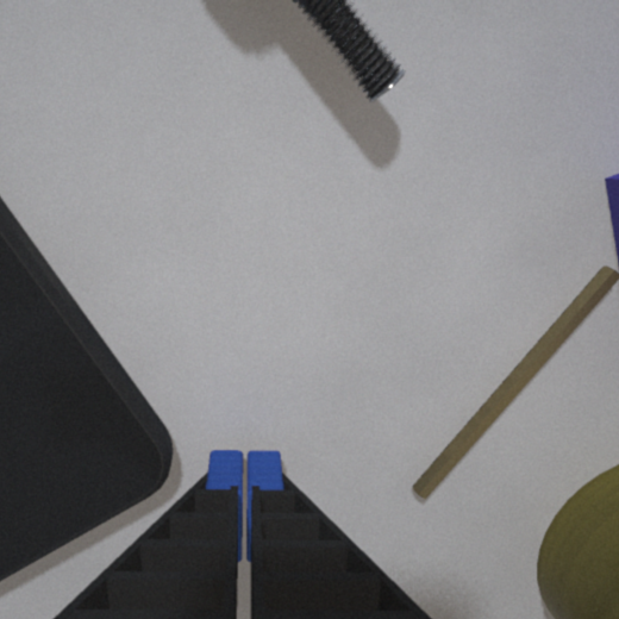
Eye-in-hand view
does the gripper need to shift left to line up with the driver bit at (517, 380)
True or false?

False

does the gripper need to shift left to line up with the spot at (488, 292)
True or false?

False

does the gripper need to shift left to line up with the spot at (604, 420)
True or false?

False

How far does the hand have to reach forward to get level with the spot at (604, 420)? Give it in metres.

0.009 metres

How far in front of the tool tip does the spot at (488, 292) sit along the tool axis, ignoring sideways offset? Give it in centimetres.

0.9 centimetres

